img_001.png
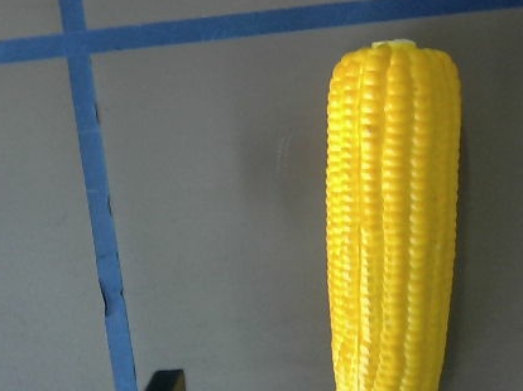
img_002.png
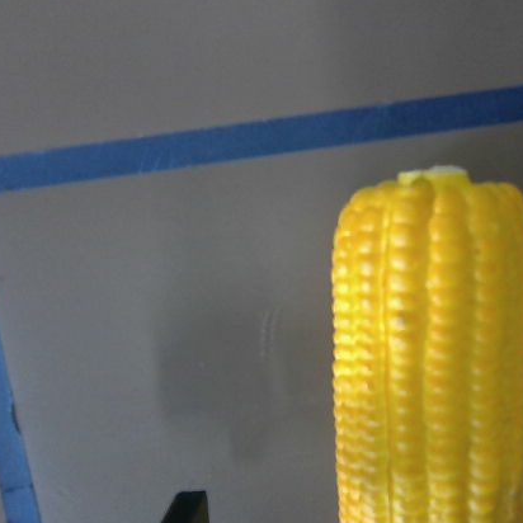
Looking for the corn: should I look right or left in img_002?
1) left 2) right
2) right

